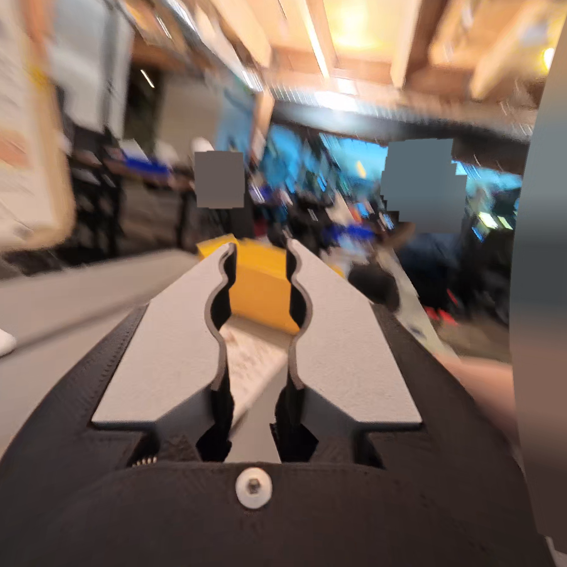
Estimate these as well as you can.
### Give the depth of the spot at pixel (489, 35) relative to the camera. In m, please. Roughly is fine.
That's 3.97 m.

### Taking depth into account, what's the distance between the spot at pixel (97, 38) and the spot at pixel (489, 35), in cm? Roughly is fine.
Around 542 cm, point to point.

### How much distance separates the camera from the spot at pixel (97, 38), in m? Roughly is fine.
4.35 m or so.

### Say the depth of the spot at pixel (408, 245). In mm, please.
2056 mm from the camera.

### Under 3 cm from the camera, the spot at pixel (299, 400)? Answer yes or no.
No

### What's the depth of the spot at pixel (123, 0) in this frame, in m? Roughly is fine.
Roughly 4.13 m from the viewpoint.

